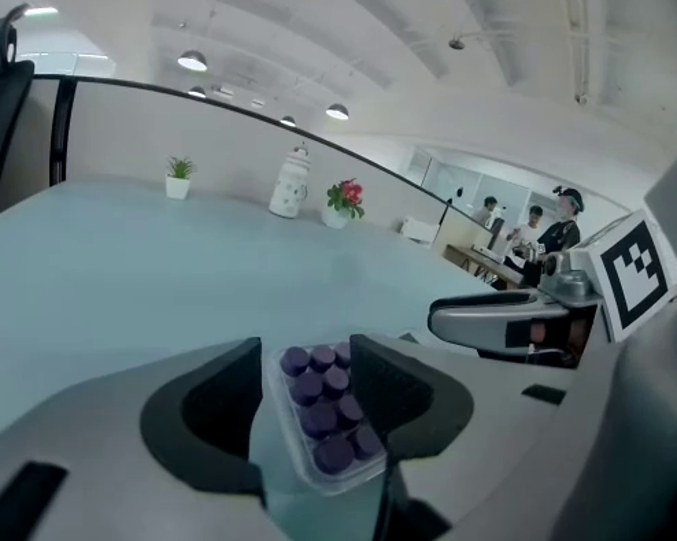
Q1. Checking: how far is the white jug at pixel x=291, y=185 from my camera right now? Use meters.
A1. That's 0.47 m.

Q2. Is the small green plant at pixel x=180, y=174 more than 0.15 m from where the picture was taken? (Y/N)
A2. Y

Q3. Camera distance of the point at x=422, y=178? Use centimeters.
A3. Roughly 498 cm from the viewpoint.

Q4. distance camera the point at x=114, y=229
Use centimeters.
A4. It's 18 cm away.

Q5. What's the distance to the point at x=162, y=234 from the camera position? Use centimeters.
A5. Looks like 23 cm.

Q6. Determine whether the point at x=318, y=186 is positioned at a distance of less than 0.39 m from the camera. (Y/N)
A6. N

